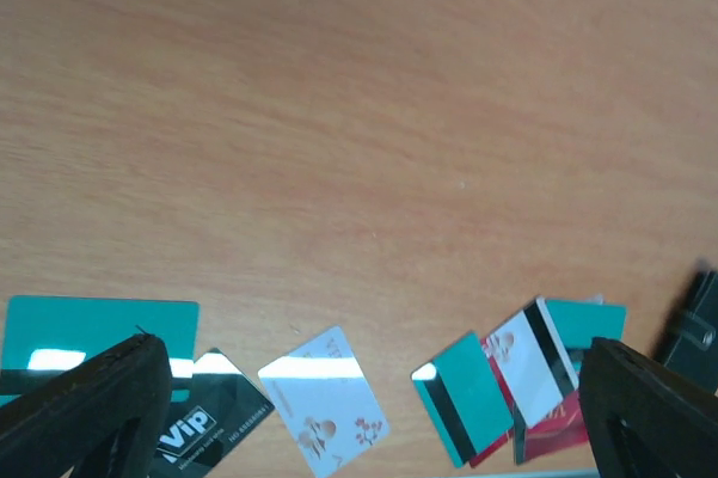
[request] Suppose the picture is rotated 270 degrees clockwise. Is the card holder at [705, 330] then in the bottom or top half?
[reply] top
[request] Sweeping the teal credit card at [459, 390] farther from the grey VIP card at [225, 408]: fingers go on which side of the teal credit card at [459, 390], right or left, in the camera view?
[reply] left
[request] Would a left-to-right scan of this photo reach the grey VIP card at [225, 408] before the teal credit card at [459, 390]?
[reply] yes
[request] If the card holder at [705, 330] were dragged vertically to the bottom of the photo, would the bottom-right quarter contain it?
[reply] yes
